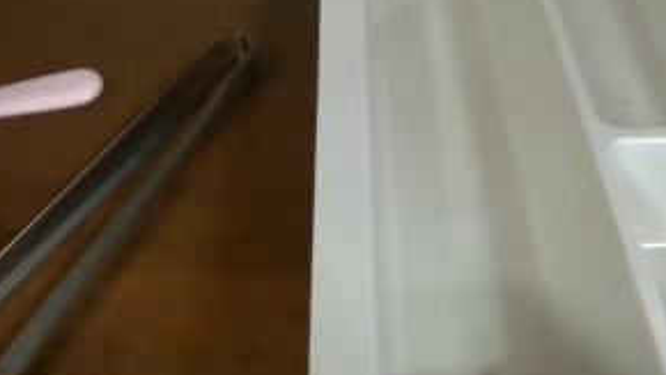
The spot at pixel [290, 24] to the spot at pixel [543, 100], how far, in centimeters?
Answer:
14.3 centimeters
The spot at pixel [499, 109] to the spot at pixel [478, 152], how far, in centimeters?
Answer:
2.8 centimeters
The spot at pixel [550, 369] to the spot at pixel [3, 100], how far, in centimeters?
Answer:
25.8 centimeters
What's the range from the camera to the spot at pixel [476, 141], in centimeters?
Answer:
31.6 centimeters
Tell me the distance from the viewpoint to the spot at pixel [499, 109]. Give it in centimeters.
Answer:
32.6 centimeters
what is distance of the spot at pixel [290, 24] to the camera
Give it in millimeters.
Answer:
373 millimeters
